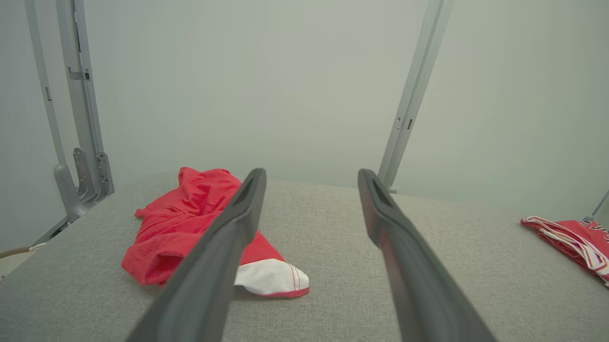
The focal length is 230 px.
How far back from the lens is the point at 339,329 in centimetres? Format: JSON
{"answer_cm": 23.3}
I want to know how far the point at 102,284 is from the camera. Answer in centimetres. Format: JSON
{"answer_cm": 23.8}
Say the depth of the point at 451,128. Answer in centimetres. Format: JSON
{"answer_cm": 78.8}
Can you tell me which is farther away, the point at 148,228 or the point at 108,23? Format: JSON
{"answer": "point at 108,23"}
Need depth of the point at 541,137 from the camera. Answer in centimetres. Format: JSON
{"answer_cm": 80.5}
